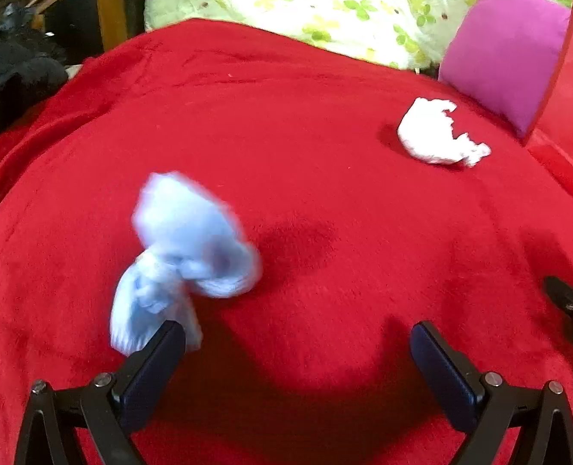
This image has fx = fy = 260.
Which is farther out, the point at (474, 55) or the point at (388, 193)? Reply in plain English.
=> It would be the point at (474, 55).
Tell me whether the point at (435, 287) is closer to the camera than the point at (407, 392).
=> Nope.
I need to know which is nearer the camera, the point at (75, 235) or the point at (284, 300). Reply in plain English.
=> I'd say the point at (284, 300).
Work out how far the point at (391, 121) is from the camera's viewpoint. Reply in plain English.
=> That's 24.0 centimeters.
The point at (435, 287) from the point at (407, 392), distance? Reply in plain English.
=> 5.9 centimeters
Measure the point at (474, 55) to the point at (388, 193), straight line. Reply in plain English.
=> I get 49.0 centimeters.
Compute the norm of the vector from the point at (284, 300) to the point at (391, 121). Reply in plain English.
=> Close to 22.0 centimeters.
